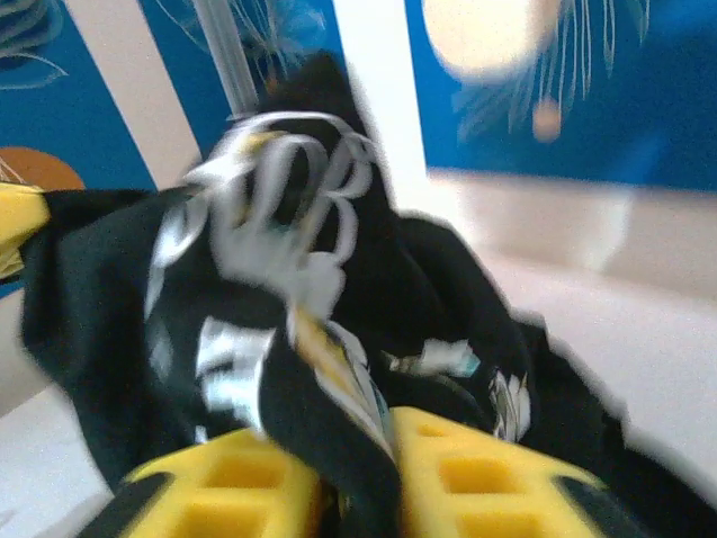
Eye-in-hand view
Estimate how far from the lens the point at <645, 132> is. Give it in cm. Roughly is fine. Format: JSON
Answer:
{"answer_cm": 49}
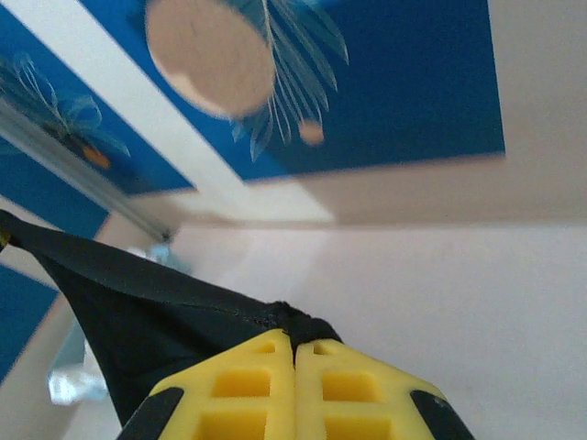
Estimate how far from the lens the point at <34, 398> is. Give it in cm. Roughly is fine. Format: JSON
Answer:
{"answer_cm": 72}
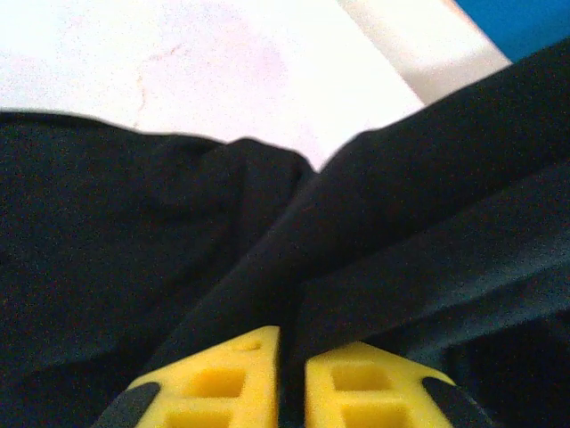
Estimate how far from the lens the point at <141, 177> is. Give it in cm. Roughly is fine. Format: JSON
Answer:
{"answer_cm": 24}
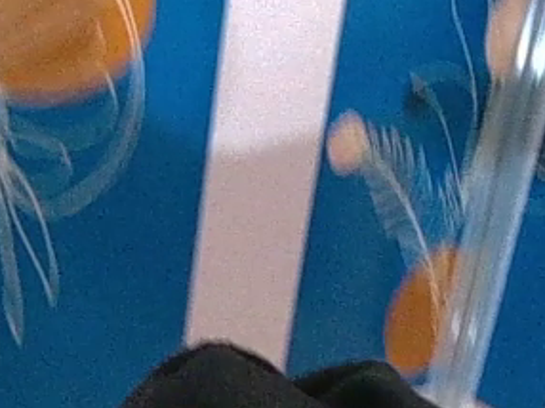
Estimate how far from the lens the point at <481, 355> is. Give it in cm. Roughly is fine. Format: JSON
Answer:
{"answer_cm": 92}
